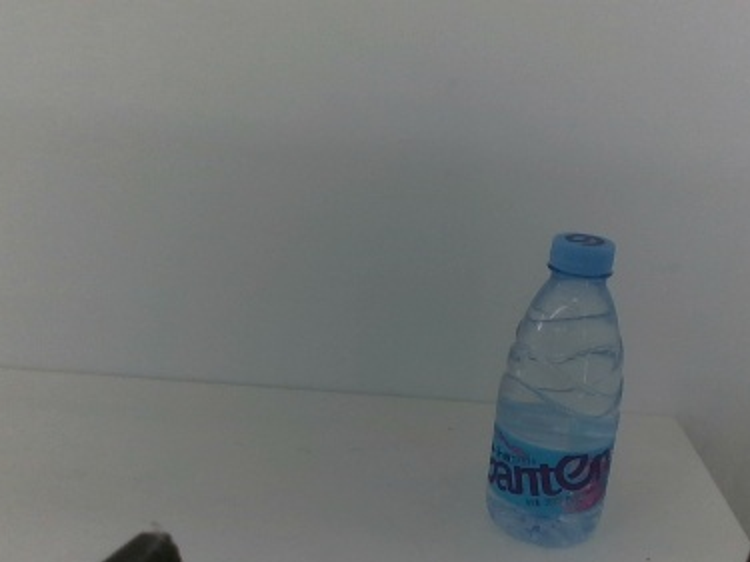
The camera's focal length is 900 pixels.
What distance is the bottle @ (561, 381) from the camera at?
That's 442 millimetres.

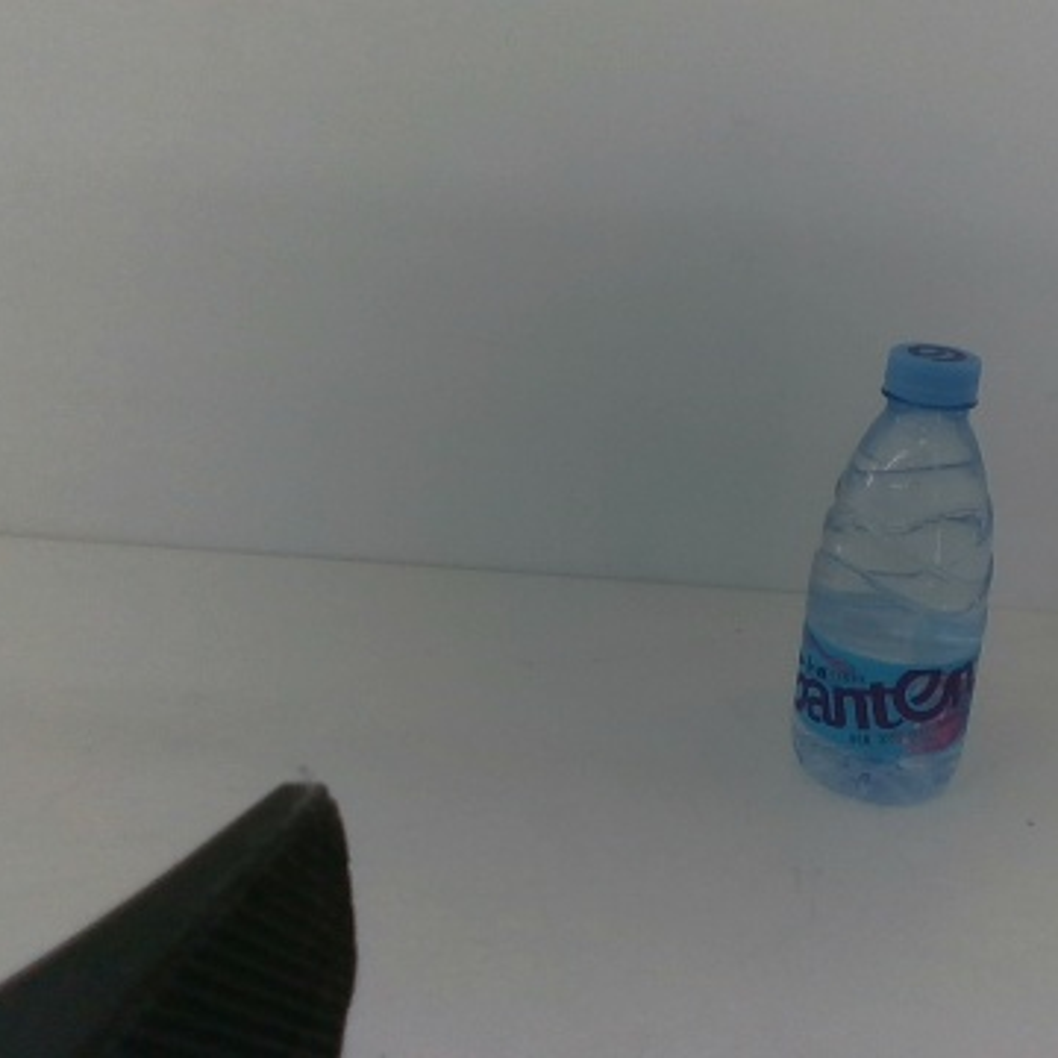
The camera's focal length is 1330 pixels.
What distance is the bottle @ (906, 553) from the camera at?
That's 440 millimetres.

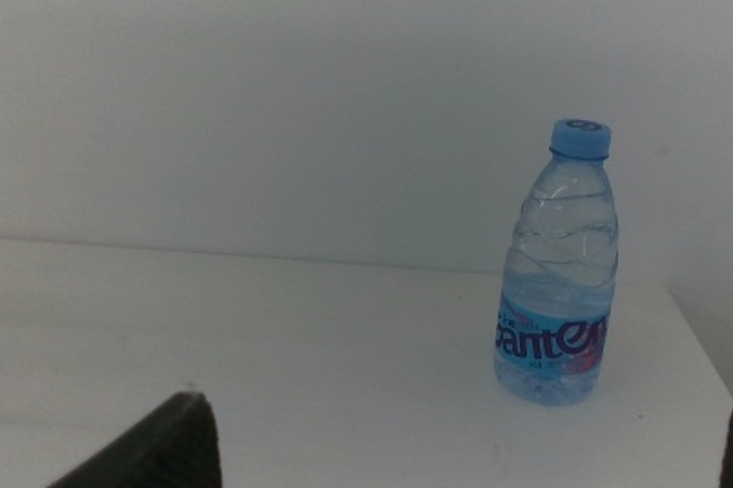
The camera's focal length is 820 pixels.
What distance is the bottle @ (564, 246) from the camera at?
That's 439 millimetres.

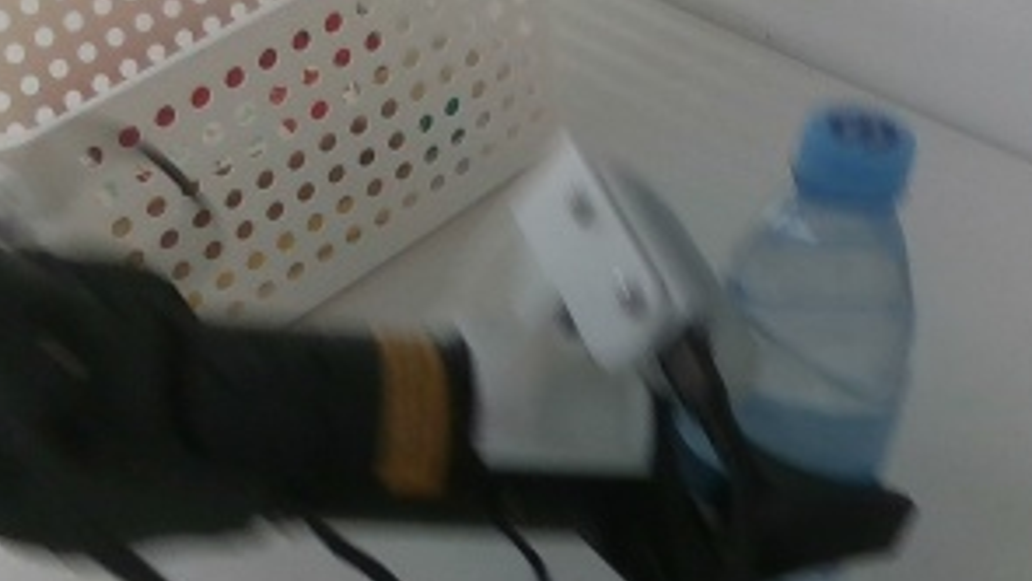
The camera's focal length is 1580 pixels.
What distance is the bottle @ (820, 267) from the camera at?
That's 422 millimetres.

